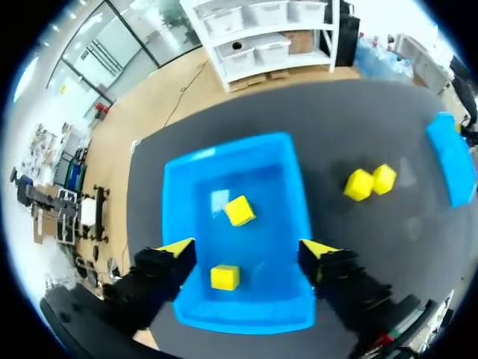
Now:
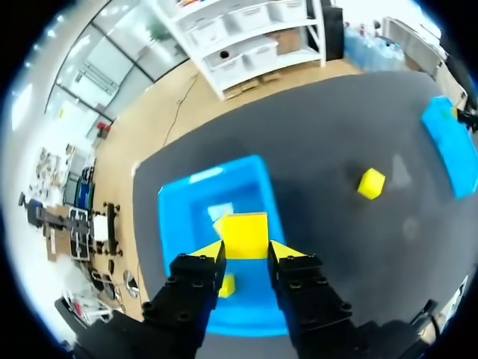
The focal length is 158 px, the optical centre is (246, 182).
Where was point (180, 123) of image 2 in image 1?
[182, 108]
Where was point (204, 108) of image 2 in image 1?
[207, 97]
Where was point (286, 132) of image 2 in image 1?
[304, 121]
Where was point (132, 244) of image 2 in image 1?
[121, 229]
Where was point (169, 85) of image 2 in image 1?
[174, 72]
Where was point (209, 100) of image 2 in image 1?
[213, 90]
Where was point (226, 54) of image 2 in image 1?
[239, 46]
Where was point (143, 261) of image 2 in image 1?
[133, 246]
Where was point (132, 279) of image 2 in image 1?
[116, 267]
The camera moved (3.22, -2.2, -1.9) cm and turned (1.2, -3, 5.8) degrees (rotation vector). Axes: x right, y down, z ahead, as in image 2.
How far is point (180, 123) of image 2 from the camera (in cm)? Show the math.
Match in image 1: (182, 108)
Lens distortion: too large to triangulate
Depth ≈ 148.3 cm
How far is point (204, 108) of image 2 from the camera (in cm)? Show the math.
Match in image 1: (207, 97)
Lens distortion: too large to triangulate
Depth ≈ 142.7 cm
